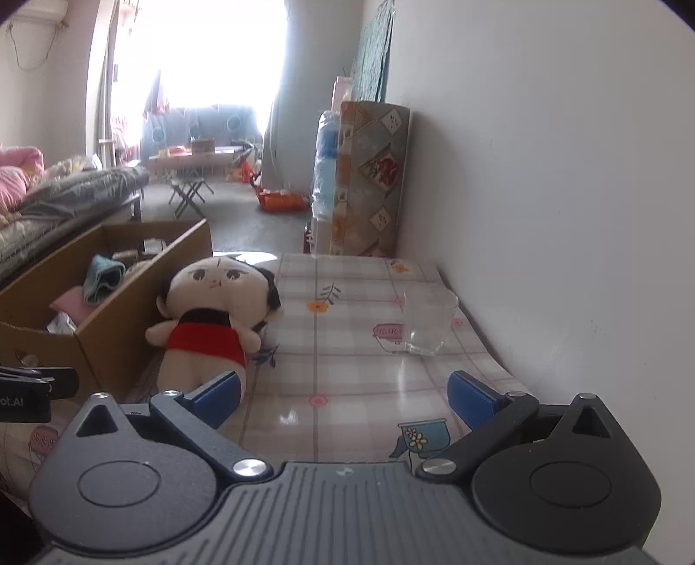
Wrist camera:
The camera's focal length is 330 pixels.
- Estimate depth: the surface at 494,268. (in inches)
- about 18.5 in
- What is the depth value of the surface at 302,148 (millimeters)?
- about 2374 mm
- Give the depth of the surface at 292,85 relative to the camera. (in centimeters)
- about 213.3 cm
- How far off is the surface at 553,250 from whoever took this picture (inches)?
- about 13.2 in
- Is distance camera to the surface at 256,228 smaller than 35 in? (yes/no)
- no
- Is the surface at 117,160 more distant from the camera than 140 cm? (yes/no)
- yes
